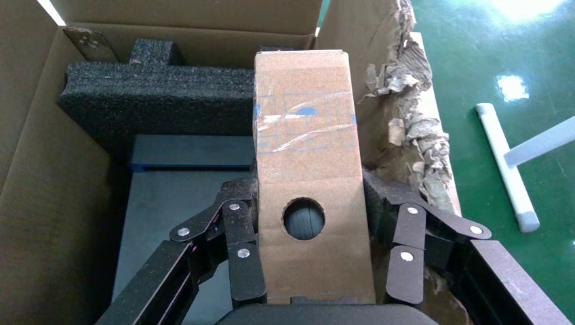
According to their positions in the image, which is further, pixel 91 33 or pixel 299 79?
pixel 91 33

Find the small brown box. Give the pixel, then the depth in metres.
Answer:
(306, 156), 0.141 metres

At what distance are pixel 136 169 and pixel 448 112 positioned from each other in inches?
54.85

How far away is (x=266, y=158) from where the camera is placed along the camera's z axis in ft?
0.458

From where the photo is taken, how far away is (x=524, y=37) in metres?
1.595

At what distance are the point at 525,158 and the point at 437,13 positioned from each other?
0.911 meters

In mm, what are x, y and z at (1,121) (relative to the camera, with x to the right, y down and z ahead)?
(-233, -36, 237)

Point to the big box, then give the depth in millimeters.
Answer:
[40,170], 277 millimeters

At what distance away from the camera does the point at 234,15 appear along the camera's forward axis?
0.315m

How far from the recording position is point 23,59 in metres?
0.258

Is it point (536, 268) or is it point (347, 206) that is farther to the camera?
point (536, 268)

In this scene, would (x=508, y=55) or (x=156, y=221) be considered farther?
(x=508, y=55)

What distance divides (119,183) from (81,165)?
3.56 inches

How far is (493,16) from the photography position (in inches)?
63.70

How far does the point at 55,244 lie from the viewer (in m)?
0.297

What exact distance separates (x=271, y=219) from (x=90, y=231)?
328 mm

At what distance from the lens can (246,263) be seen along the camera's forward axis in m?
0.088

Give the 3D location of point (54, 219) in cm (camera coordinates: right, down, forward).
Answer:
(-23.8, 5.5, 29.6)

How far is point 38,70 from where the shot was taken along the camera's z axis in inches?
10.82
